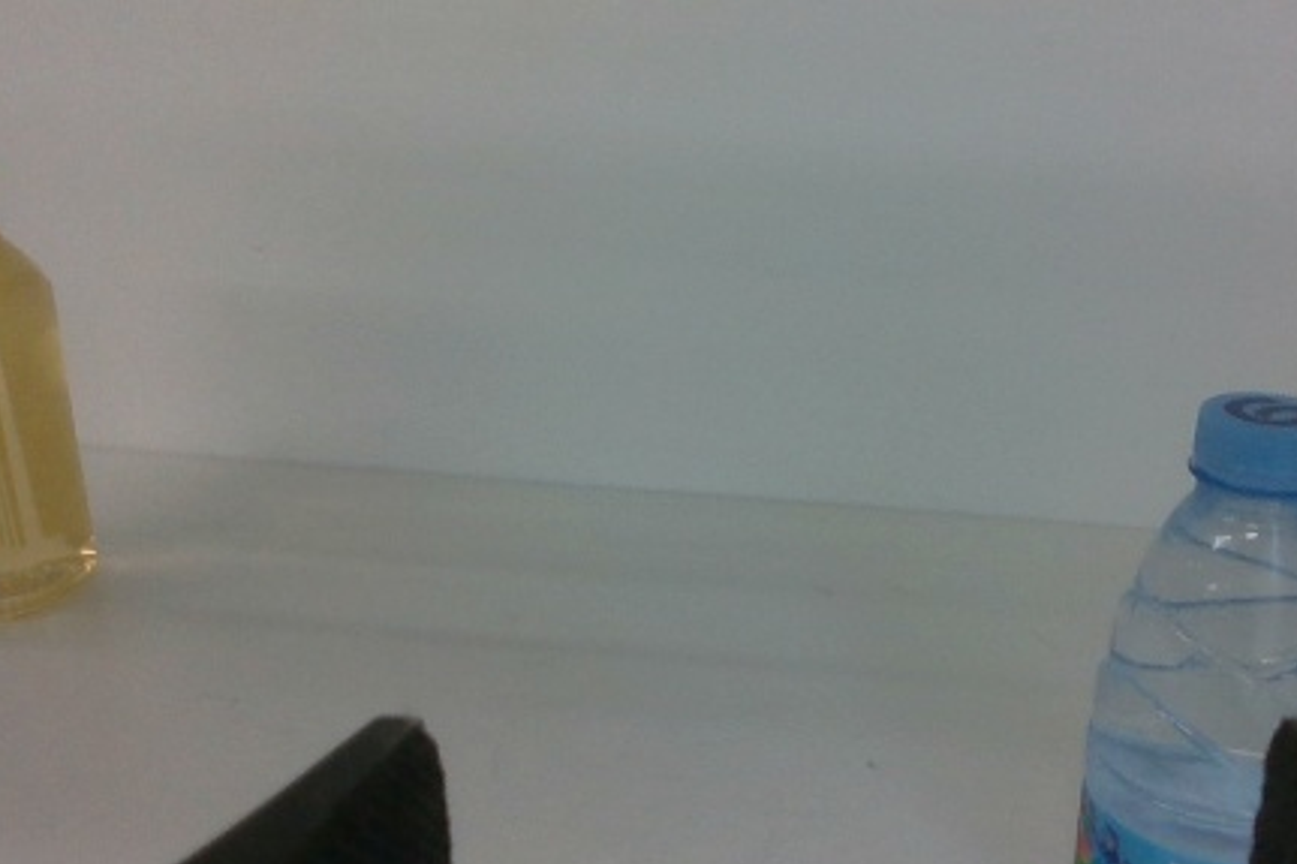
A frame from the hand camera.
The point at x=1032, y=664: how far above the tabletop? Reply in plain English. The point at x=1032, y=664 is 0 mm above the tabletop.
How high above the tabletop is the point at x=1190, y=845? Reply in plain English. The point at x=1190, y=845 is 67 mm above the tabletop.
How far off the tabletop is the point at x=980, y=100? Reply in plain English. The point at x=980, y=100 is 196 mm above the tabletop.
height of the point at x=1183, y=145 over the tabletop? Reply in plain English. Relative to the tabletop, the height of the point at x=1183, y=145 is 182 mm.
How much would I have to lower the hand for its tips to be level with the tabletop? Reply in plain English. The tool tip's height over the tabletop is 193 mm.
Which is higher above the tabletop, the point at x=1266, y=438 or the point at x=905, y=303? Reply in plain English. The one that's higher is the point at x=1266, y=438.
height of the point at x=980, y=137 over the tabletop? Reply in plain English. Measured up from the tabletop, the point at x=980, y=137 is at 180 mm.
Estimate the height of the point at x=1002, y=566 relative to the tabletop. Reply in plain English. The point at x=1002, y=566 is 0 mm above the tabletop.
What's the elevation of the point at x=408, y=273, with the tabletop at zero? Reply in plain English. The point at x=408, y=273 is 98 mm above the tabletop.
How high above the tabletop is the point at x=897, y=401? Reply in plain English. Relative to the tabletop, the height of the point at x=897, y=401 is 54 mm.
